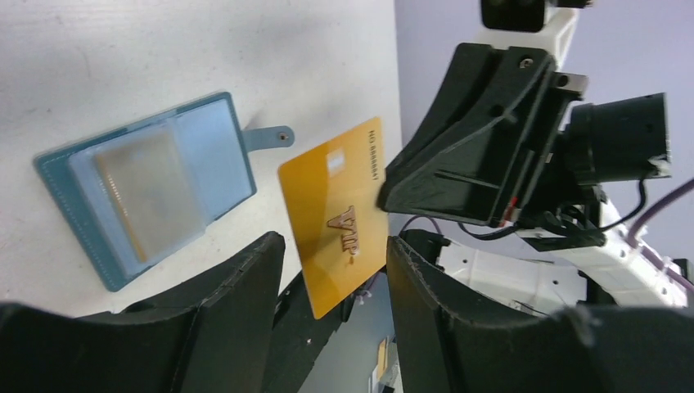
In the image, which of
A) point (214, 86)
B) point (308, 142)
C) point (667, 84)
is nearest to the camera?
point (214, 86)

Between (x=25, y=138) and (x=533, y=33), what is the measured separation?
0.994 ft

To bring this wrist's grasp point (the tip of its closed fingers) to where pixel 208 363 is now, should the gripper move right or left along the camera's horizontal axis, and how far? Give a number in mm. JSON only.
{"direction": "left", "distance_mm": 23}

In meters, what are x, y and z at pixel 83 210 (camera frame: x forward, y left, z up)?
(0.227, 0.170, -0.006)

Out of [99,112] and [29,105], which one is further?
[99,112]

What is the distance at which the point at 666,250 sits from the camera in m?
0.641

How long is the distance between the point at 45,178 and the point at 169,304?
7.82 inches

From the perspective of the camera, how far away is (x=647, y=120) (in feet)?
0.721

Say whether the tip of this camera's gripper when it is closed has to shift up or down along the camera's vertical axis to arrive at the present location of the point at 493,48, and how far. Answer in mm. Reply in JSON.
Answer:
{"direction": "up", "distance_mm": 106}

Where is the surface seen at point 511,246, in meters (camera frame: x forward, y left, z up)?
(0.775, -0.367, -0.099)

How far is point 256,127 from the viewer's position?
0.365 m

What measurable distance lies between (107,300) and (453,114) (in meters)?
0.266

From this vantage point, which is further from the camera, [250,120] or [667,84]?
[667,84]

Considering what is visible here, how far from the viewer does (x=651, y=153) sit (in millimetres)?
219

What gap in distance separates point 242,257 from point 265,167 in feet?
0.931

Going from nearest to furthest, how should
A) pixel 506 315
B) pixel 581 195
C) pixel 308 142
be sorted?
pixel 506 315 < pixel 581 195 < pixel 308 142

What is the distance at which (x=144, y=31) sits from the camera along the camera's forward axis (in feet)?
0.819

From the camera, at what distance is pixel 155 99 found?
10.38 inches

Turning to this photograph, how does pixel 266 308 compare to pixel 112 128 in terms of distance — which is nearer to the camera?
pixel 266 308

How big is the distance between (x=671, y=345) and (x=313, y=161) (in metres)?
0.118

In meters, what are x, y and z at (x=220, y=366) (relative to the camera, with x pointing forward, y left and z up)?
(0.079, 0.028, -0.037)

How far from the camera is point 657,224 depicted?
0.629 m

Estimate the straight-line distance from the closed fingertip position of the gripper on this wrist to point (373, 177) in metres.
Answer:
0.035

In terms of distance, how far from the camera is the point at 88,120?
0.226 meters

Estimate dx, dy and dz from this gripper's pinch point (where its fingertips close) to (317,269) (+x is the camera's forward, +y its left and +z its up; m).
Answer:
(0.007, 0.007, -0.013)

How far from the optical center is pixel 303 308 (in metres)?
0.486

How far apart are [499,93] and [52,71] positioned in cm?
25.6
